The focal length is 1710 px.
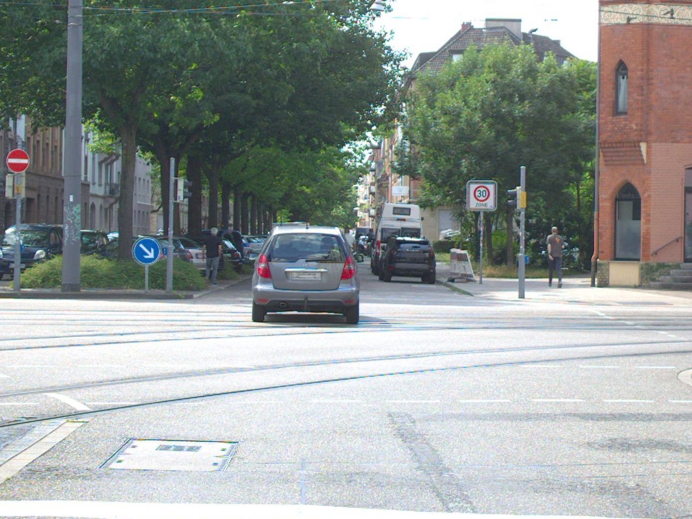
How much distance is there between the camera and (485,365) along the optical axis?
19280mm

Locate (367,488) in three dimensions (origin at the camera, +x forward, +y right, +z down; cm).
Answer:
(1004, 13, 134)

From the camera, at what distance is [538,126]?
244 feet

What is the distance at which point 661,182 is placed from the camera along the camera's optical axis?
49516 millimetres

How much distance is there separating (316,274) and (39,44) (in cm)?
2072

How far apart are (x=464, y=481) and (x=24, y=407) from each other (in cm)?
495

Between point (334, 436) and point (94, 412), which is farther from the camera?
point (94, 412)

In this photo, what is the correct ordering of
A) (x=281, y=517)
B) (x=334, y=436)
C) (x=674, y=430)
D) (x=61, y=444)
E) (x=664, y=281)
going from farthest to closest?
(x=664, y=281) > (x=674, y=430) > (x=334, y=436) > (x=61, y=444) > (x=281, y=517)

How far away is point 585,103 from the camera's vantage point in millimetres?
71423

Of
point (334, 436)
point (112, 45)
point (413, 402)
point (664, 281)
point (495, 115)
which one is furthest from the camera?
point (495, 115)

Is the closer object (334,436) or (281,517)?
(281,517)

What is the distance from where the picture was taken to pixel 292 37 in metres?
54.6

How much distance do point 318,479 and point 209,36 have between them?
3345cm

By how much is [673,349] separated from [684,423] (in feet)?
27.3

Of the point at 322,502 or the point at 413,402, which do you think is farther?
the point at 413,402

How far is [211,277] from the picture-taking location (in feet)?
153

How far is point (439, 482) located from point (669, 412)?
5.13m

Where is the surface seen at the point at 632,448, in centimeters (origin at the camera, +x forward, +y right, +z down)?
(1257, 211, 138)

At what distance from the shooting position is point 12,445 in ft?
38.1

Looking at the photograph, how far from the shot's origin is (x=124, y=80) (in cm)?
4724

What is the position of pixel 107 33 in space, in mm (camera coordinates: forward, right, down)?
(42774, -5976, -5621)

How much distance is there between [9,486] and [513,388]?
7.75 meters

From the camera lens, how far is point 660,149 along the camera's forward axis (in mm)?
49461
